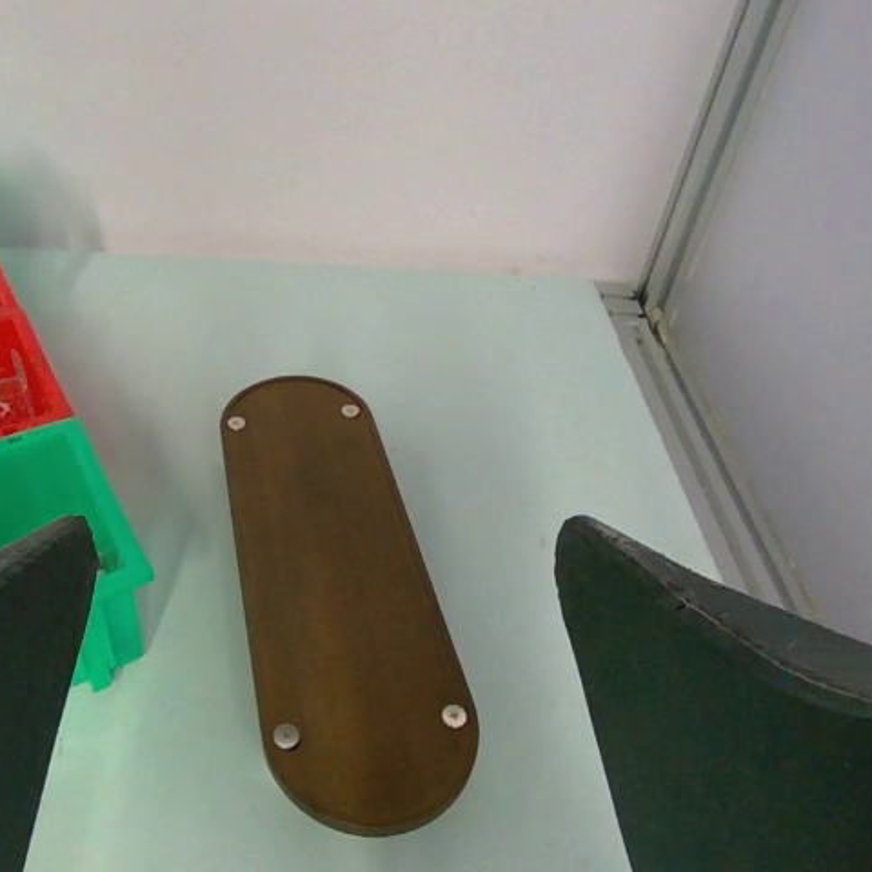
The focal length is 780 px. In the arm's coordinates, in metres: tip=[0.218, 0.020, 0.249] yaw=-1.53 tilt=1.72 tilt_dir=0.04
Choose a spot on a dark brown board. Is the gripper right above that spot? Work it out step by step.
Dark brown board: at (358, 671)
Where the gripper would land: below the image
Offset right in the image ≈ 0.021 m
Offset up in the image ≈ 0.112 m
Image right, in the arm's axes = (cos(yaw), sin(yaw)) = (cos(-1.53), sin(-1.53)) = (0.041, -0.999)
Image up, in the arm's axes = (-sin(yaw), cos(yaw)) = (0.999, 0.041)
Move = offset right × image right + offset up × image up = 0.021 × (0.041, -0.999) + 0.112 × (0.999, 0.041) = (0.113, -0.016) m
Target = tip + move = (0.218, 0.020) + (0.113, -0.016) = (0.331, 0.004) m
Length of the move = √(0.113² + (-0.016)²) = 0.114 m
Lined up (within 0.02 m)? 0.114 ≥ 0.02, so no
